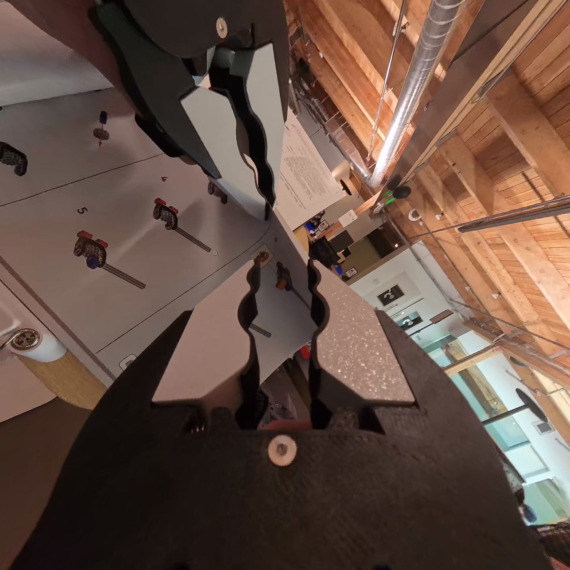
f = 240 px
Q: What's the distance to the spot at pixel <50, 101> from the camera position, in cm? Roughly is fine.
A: 16 cm
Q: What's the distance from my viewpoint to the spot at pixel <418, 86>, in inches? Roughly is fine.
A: 100 in
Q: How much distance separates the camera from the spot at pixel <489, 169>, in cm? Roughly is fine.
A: 347 cm
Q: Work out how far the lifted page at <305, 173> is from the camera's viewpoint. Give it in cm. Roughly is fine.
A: 30 cm
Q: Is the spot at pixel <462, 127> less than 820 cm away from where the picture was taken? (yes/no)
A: Yes
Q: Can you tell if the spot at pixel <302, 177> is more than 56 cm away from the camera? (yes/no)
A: No
